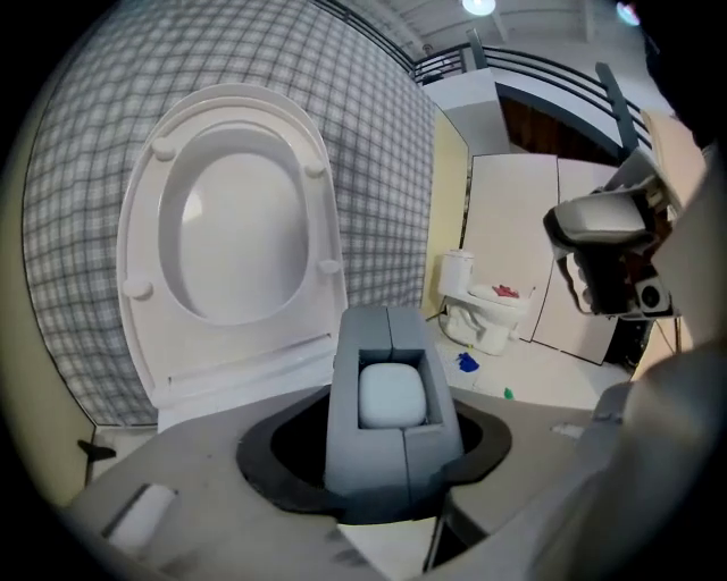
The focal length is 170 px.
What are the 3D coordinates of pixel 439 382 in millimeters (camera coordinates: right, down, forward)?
(35, 43, 73)

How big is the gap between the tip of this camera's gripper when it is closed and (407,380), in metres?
0.034

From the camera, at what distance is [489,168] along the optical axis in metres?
1.204

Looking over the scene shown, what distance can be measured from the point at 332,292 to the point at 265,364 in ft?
0.574

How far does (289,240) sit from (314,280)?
0.093m

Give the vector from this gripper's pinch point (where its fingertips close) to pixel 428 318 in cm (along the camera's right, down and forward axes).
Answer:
(52.3, 15.4, 130.2)

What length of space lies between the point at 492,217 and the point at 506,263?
0.447m

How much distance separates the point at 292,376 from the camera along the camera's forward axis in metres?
0.253

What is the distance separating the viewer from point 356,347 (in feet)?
0.291

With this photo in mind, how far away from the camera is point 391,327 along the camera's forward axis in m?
0.097

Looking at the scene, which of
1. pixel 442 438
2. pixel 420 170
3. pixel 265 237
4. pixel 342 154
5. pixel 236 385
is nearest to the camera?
pixel 442 438

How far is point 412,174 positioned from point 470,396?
0.994 m

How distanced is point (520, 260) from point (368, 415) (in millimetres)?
1779

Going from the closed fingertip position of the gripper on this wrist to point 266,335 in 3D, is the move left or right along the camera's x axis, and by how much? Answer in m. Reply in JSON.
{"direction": "left", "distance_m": 0.168}

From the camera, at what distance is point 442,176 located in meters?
0.993

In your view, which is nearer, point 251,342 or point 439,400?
point 439,400

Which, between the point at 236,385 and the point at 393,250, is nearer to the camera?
the point at 236,385

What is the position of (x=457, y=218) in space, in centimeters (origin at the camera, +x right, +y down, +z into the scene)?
(79.0, -66.5, 132.7)

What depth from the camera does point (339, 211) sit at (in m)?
0.566

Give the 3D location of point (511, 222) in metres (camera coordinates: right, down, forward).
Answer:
(1.283, -0.634, 1.185)

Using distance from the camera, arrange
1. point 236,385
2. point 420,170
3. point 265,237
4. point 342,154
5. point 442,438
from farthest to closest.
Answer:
point 420,170
point 342,154
point 265,237
point 236,385
point 442,438

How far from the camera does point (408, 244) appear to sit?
91.3 cm

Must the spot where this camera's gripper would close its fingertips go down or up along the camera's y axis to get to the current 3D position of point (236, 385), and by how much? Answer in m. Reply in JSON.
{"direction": "down", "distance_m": 0.083}

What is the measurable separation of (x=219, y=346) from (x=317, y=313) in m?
0.170

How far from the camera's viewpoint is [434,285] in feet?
4.331

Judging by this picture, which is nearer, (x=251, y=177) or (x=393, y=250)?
(x=251, y=177)

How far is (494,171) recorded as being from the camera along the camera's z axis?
3.859ft
